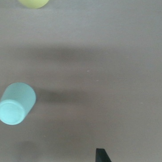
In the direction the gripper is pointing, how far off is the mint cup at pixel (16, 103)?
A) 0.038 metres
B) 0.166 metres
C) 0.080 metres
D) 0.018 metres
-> B)
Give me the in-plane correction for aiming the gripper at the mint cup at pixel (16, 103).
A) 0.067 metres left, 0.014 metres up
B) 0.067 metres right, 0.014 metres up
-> A)
